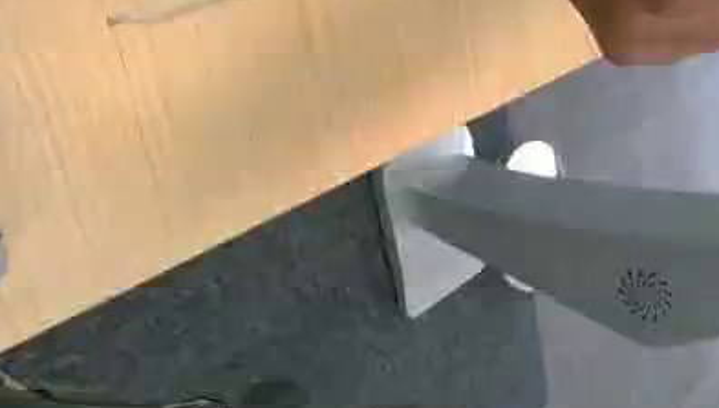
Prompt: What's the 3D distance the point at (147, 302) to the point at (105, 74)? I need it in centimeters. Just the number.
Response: 98.9

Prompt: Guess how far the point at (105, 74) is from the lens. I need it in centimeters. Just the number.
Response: 29.7

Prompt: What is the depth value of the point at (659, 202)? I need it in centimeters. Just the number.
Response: 135.0

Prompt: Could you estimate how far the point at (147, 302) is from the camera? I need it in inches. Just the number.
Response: 48.7

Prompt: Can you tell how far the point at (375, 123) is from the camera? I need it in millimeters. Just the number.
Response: 402

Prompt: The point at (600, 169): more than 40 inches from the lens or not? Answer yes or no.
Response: yes

